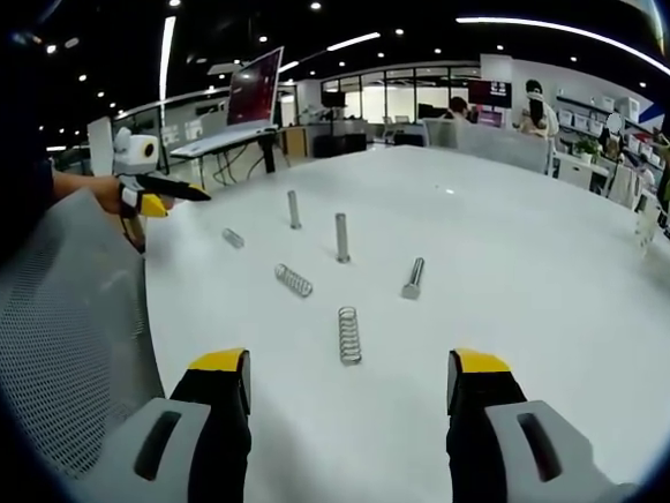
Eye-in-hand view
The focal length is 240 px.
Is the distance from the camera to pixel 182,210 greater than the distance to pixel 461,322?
yes
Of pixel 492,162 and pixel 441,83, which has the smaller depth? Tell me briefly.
In the depth comparison of pixel 492,162 and pixel 441,83, the closer one is pixel 492,162.
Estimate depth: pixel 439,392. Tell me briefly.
Pixel 439,392 lies at roughly 13.8 centimetres from the camera.
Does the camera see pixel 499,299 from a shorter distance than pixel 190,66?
yes
